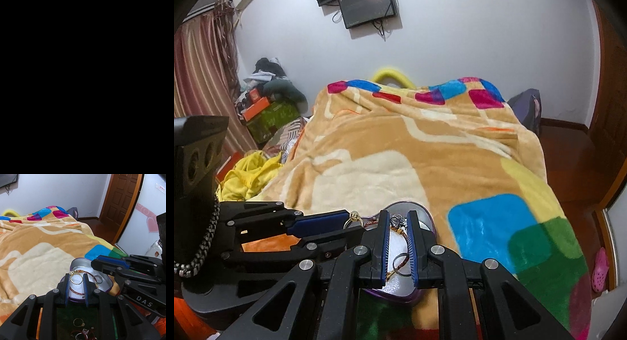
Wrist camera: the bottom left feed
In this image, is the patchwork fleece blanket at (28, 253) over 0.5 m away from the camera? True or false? false
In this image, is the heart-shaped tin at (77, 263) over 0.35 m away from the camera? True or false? false
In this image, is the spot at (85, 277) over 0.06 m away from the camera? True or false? true
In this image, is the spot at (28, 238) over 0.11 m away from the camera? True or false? true
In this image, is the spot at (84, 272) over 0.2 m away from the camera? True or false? false
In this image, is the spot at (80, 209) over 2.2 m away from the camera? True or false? false
